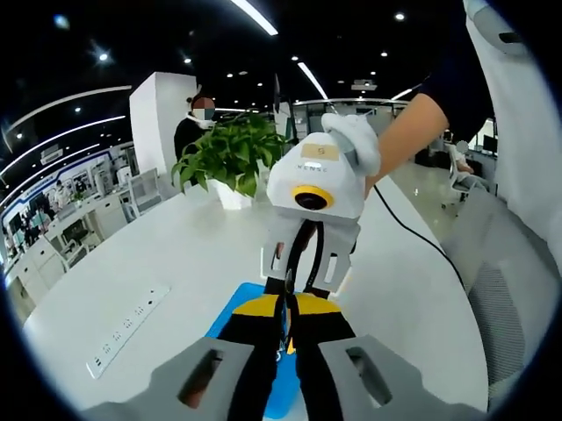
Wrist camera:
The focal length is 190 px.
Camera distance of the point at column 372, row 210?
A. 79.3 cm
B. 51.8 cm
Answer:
B
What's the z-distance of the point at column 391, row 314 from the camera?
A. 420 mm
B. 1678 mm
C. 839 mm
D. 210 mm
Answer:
D
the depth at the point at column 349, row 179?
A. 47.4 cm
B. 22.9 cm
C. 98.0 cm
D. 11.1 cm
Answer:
D
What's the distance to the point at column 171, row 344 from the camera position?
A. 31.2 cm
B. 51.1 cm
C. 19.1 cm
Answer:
C
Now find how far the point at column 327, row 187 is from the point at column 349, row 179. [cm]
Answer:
1.5 cm.
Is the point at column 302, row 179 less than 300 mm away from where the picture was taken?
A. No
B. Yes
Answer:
B
